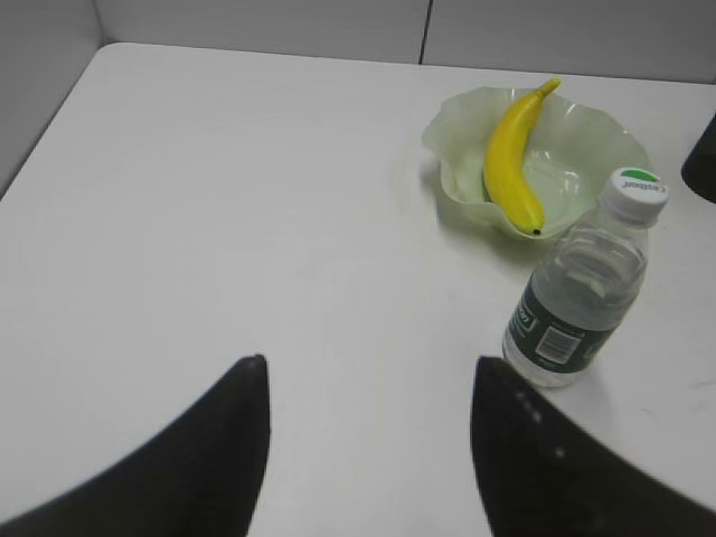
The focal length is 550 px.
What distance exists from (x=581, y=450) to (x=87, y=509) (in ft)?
0.22

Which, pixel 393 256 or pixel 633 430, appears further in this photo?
pixel 393 256

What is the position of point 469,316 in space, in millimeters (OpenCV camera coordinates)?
(89, 55, 441)

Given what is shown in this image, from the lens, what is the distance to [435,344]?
16.58 inches

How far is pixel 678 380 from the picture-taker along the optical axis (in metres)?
0.42

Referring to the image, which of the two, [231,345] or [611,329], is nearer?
[611,329]

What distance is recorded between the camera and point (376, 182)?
1.791ft

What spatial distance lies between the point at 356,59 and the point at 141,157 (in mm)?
306

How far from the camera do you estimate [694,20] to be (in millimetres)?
668

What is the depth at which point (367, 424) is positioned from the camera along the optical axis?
374 mm

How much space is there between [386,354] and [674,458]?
0.673ft

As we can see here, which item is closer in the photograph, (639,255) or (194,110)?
(639,255)

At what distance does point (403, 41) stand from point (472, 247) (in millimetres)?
326

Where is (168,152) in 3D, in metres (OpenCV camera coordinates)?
(-0.190, -0.095, 0.553)

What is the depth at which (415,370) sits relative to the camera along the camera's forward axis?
0.40 metres

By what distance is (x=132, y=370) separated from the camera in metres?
0.39

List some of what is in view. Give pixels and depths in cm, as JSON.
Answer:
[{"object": "bottle", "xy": [576, 297], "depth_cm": 33.3}]

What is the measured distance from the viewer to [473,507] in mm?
343
